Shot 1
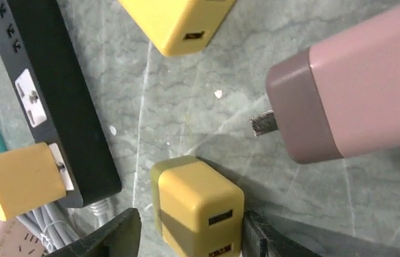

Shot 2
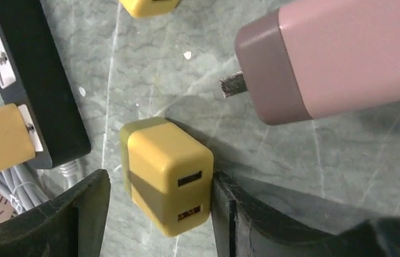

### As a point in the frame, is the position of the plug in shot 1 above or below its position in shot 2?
below

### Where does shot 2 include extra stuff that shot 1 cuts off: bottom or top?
bottom

